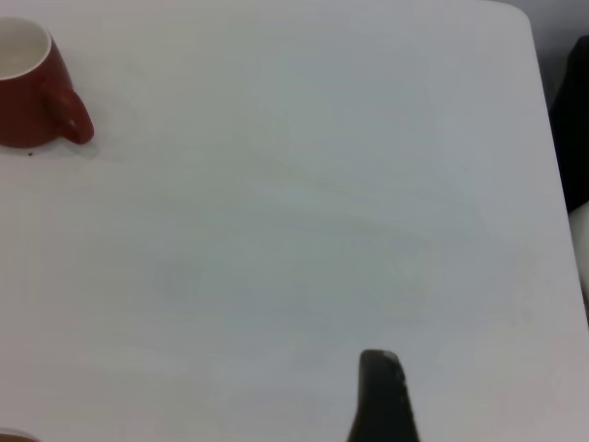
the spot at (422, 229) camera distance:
22 inches
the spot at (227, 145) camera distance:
23 inches
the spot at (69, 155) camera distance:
22 inches
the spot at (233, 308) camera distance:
19 inches
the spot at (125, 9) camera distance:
27 inches
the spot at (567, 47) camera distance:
33 inches
